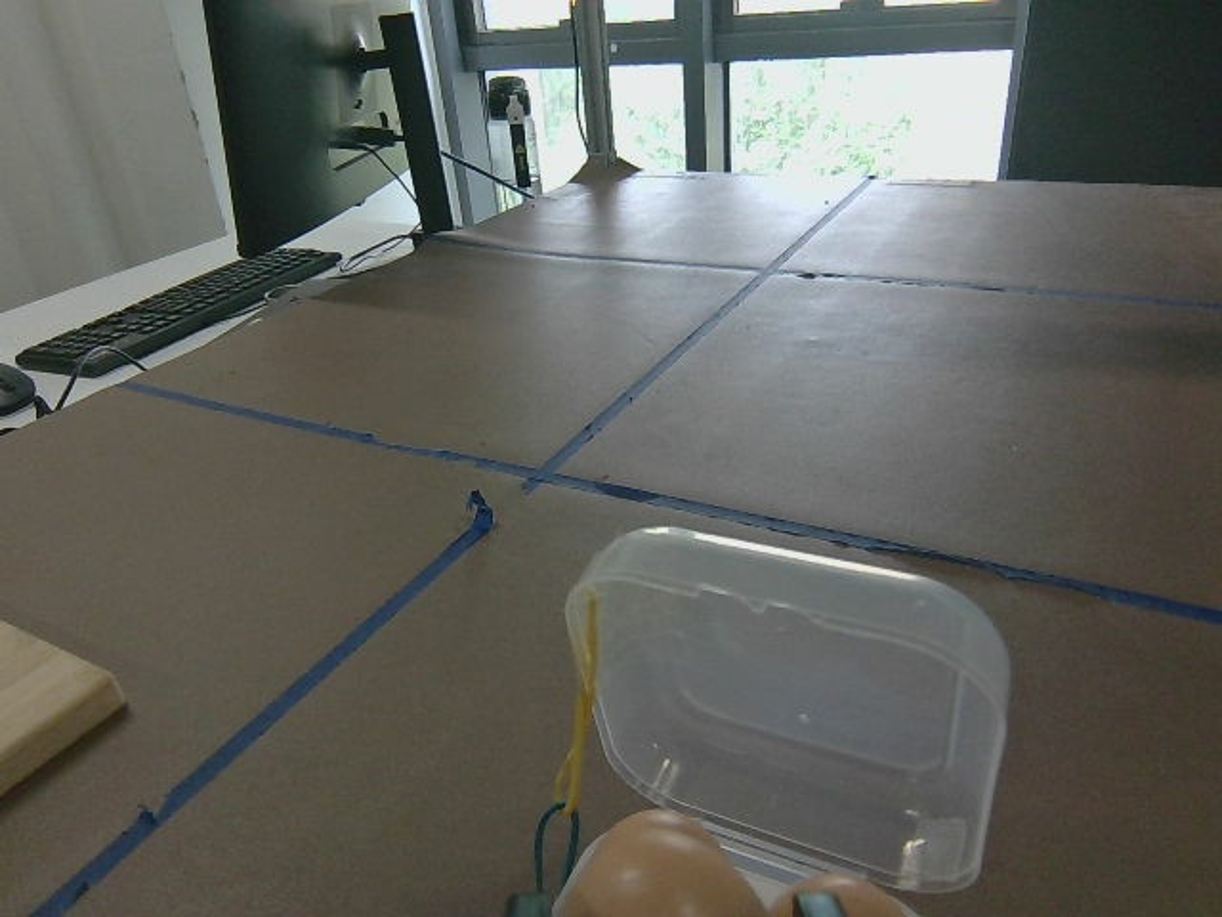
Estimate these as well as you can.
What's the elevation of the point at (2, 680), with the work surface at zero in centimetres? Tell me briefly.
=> Measured up from the work surface, the point at (2, 680) is at 2.0 centimetres.
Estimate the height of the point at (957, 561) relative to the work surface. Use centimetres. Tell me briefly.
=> Relative to the work surface, the height of the point at (957, 561) is 0.0 centimetres.
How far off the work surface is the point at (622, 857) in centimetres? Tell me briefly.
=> Measured up from the work surface, the point at (622, 857) is at 11.2 centimetres.
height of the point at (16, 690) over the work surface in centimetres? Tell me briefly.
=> Relative to the work surface, the height of the point at (16, 690) is 1.9 centimetres.
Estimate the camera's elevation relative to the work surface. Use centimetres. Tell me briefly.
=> The camera is 25.7 centimetres above the work surface.
